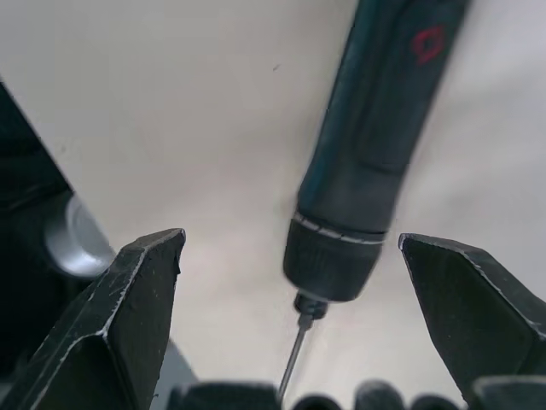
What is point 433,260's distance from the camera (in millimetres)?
88

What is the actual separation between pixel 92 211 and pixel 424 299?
154 millimetres

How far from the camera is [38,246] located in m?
0.32

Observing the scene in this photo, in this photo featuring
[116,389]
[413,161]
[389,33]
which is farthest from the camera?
[413,161]

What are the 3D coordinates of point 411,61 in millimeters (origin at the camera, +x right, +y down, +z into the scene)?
(40, -42, 99)

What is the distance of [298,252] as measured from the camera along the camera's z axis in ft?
0.39

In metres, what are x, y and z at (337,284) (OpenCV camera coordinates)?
(0.021, 0.028, 0.116)

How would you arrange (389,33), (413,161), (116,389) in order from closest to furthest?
(116,389), (389,33), (413,161)

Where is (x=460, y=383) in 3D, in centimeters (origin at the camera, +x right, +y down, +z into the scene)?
(4.2, 4.1, 7.7)

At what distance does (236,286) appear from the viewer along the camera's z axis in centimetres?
16.1

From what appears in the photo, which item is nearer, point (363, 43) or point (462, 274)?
point (462, 274)

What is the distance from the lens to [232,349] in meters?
0.17

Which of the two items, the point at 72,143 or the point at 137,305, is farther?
the point at 72,143

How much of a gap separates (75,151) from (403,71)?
14.9 centimetres

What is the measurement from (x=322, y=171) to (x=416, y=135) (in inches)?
1.30

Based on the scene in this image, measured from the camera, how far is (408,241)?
0.355 ft

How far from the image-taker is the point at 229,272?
0.524 ft

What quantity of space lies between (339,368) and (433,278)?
86 mm

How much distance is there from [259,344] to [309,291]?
6.3 cm

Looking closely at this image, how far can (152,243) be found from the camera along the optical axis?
3.23 inches

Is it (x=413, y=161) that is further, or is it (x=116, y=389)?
(x=413, y=161)

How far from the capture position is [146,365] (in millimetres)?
71
